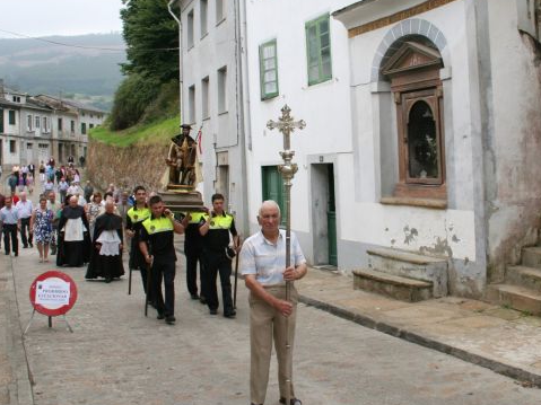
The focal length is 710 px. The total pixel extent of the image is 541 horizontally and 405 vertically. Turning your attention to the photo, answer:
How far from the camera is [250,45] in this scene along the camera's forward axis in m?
18.1

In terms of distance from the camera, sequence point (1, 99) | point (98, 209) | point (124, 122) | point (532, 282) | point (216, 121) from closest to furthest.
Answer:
point (532, 282), point (98, 209), point (216, 121), point (124, 122), point (1, 99)

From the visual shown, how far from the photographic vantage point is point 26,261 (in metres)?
19.1

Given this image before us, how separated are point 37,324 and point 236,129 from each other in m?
10.1

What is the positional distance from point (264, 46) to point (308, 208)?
4.43 m

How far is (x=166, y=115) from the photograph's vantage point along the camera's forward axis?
126 feet

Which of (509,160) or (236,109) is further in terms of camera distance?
(236,109)

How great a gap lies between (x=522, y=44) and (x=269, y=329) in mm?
6398

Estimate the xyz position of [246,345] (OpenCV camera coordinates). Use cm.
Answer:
(-28, 172, 855)

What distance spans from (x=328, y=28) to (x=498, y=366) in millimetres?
8758

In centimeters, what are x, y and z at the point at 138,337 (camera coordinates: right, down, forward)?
(-169, 173, 921)

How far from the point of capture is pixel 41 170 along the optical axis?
182 ft

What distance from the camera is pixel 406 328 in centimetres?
867

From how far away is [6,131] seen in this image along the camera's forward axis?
67.9m

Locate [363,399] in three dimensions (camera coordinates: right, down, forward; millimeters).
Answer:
(819, 1744, 6239)

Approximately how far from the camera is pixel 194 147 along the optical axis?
14396 mm

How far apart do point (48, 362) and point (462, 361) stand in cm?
453

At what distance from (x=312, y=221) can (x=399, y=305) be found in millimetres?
4995

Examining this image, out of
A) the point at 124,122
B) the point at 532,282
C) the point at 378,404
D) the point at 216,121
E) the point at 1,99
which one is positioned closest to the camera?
the point at 378,404

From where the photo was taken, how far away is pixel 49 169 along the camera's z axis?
150 ft

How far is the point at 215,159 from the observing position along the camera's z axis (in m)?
21.8

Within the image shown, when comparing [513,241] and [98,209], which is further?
[98,209]
